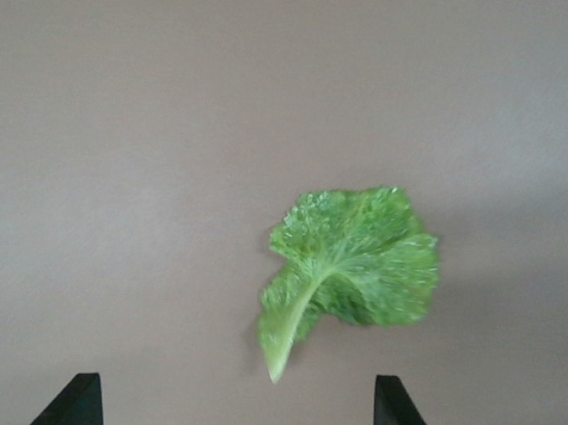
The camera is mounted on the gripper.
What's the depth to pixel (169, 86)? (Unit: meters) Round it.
0.38 meters
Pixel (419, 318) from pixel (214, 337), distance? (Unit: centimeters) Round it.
17 centimeters
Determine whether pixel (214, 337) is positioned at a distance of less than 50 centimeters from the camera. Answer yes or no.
Yes
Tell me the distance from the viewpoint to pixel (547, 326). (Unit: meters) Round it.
0.38 meters
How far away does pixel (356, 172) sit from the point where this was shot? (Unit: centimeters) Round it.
38 centimeters
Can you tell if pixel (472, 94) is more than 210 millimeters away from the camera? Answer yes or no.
Yes
